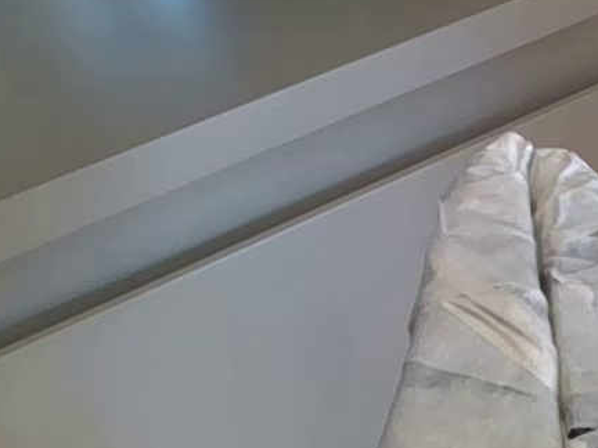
### If I'm looking through this camera, how far away is the surface at (231, 404)?
0.340 m

### What's the distance from my viewpoint to the surface at (62, 7)?
0.402 m

### Depth of the surface at (57, 421) from the viewer?
0.311 m

### Estimate how far from the lens the surface at (3, 280) is.
0.289 m

